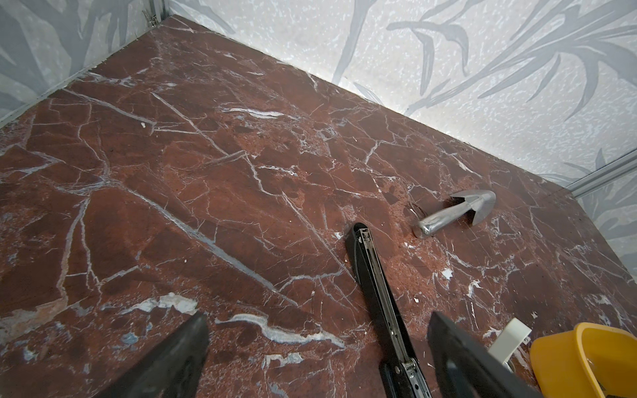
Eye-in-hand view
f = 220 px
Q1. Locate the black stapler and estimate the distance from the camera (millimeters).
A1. x=375, y=286, 247 mm

